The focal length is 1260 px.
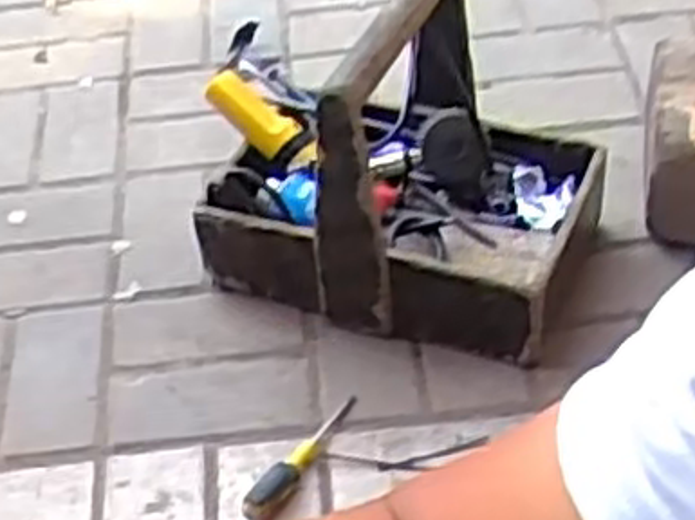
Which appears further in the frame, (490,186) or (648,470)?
(490,186)

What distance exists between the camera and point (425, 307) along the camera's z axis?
116.9cm

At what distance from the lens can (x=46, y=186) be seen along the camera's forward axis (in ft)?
4.699

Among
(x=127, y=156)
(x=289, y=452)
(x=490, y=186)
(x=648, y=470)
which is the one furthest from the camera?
(x=127, y=156)

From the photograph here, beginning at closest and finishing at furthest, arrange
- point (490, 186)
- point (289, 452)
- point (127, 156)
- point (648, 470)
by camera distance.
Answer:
point (648, 470) → point (289, 452) → point (490, 186) → point (127, 156)

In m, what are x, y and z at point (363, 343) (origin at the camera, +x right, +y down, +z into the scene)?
(0.016, 0.081, 1.211)

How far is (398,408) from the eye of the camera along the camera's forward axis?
3.770 feet

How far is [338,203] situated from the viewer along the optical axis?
1107 millimetres

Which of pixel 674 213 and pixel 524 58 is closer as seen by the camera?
pixel 674 213

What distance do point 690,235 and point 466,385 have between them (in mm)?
265

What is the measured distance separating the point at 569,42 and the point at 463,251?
489 mm

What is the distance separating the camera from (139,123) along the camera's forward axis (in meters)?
1.520

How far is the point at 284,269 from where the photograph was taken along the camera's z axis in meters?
1.227

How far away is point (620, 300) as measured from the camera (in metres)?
1.227

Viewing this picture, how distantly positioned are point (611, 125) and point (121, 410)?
2.136 feet

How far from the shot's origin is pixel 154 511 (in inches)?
42.59

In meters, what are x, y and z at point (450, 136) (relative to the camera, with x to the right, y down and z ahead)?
(0.104, -0.125, 1.292)

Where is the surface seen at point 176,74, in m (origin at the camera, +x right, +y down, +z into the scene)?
(-0.216, -0.233, 1.604)

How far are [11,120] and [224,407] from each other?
566mm

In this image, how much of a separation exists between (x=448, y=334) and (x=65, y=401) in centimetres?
36.7

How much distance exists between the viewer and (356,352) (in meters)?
1.199

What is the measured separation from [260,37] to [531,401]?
0.700 m

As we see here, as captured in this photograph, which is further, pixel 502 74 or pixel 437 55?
pixel 502 74
